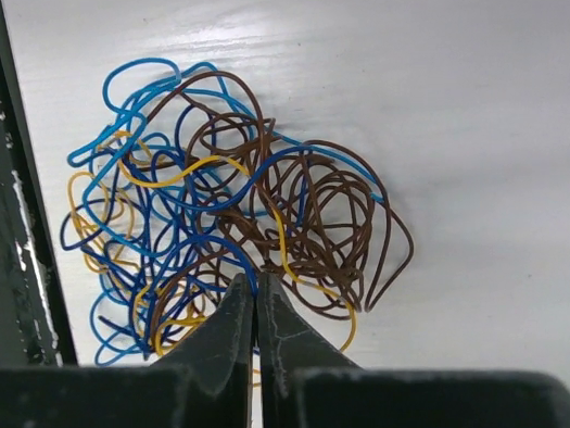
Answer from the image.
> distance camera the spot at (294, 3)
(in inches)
7.8
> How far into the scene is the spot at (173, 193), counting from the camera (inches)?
8.5
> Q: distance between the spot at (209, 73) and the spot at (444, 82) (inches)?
3.9
